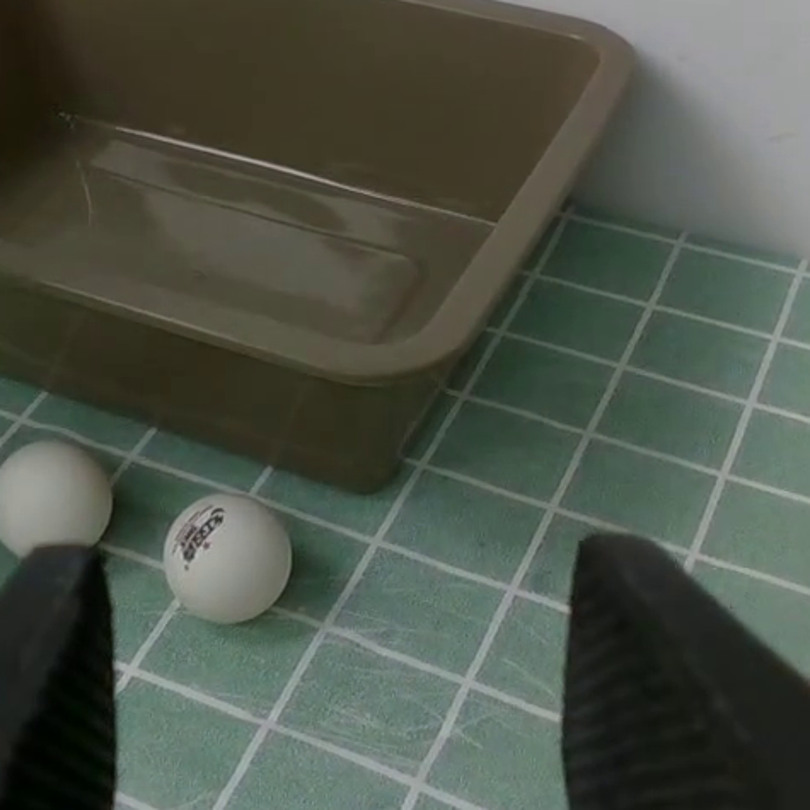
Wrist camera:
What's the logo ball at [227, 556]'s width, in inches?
About 1.6 inches, judging by the image.
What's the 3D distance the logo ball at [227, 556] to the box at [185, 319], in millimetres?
I get 75 millimetres.
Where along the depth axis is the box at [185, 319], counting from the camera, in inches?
The box at [185, 319] sits about 19.0 inches away.
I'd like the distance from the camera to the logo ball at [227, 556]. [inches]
About 18.8 inches from the camera.
